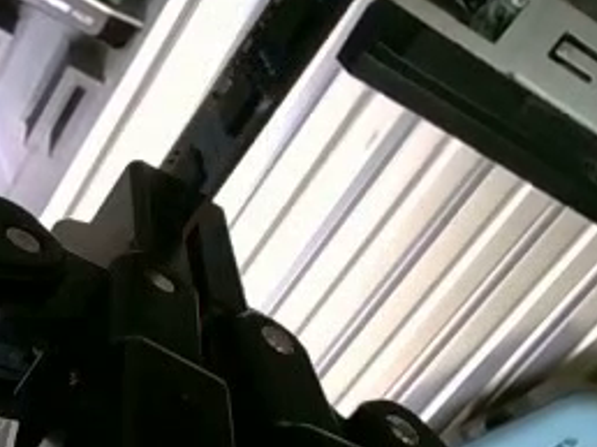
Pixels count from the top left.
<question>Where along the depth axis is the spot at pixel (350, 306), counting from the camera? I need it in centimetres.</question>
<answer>41.3 cm, roughly.</answer>
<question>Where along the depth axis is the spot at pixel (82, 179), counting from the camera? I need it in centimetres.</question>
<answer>35.8 cm, roughly.</answer>
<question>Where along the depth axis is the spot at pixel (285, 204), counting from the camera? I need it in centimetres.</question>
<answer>38.3 cm, roughly.</answer>
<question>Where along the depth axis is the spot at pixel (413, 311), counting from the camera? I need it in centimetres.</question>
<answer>42.0 cm, roughly.</answer>
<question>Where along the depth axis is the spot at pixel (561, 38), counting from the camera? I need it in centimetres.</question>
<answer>18.7 cm, roughly.</answer>
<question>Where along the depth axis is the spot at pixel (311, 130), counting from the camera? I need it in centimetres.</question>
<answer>37.0 cm, roughly.</answer>
